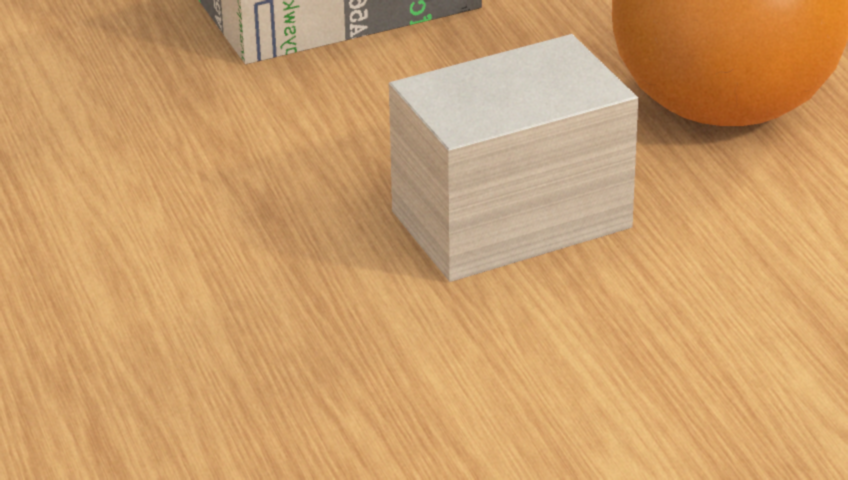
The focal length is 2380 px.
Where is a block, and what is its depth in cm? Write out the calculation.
Position in the image: (512, 155)
Edges: (392, 189), (636, 124)
Size in the image = √((636 - 392)² + (189 - 124)²) = 253 px
Physical size ≈ 8.5 cm
Depth = focal length × physical size / size in the image = 2380 × 8.5 / 253 = 80.0 cm
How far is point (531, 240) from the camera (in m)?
0.777
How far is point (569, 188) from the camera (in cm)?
77.2
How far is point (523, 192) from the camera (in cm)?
76.4
